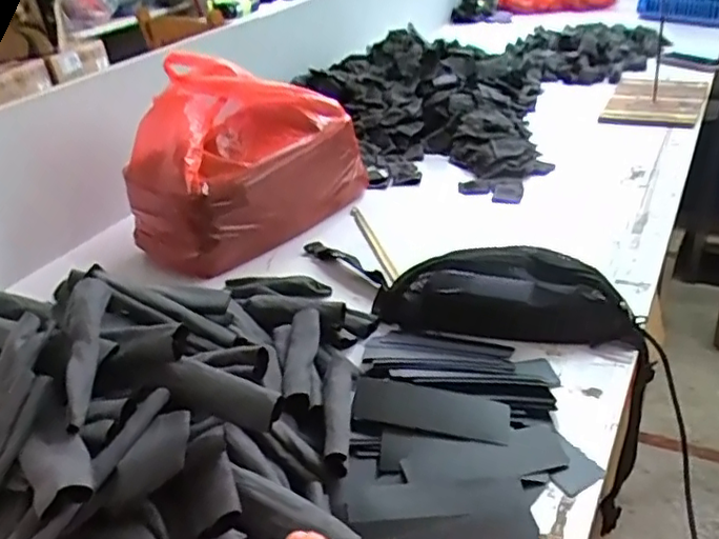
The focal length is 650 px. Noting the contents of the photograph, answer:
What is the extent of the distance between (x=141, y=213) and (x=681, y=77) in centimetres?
114.2

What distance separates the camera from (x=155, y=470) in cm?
44.7

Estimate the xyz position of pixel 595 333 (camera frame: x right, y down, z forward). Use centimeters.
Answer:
(26.5, 7.1, 72.6)

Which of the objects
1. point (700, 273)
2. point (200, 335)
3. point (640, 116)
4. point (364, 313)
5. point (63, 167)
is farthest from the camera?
point (700, 273)

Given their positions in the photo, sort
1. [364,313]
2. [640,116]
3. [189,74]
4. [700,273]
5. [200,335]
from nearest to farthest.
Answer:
1. [200,335]
2. [364,313]
3. [189,74]
4. [640,116]
5. [700,273]

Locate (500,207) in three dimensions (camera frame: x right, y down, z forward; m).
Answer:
(0.246, -0.107, 1.127)

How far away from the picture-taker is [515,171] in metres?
1.155

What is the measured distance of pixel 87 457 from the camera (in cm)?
43.2

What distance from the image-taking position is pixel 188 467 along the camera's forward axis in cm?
49.2

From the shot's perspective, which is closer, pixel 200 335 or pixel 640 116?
pixel 200 335

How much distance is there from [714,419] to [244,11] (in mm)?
2300

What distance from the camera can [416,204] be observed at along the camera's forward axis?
119.5 cm

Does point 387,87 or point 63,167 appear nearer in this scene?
point 63,167

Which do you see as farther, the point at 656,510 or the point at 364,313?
the point at 656,510

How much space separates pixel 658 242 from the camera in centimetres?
93.0

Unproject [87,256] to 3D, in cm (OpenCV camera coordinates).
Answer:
(-41.5, -2.0, 98.8)

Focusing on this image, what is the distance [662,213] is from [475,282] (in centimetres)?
40.9

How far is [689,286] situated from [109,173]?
175.3cm

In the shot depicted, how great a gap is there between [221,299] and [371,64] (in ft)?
3.033

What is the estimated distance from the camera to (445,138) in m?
1.254

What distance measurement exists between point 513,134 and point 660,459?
2.931 feet

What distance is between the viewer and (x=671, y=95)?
1.371 m

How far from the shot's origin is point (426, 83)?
1.401m
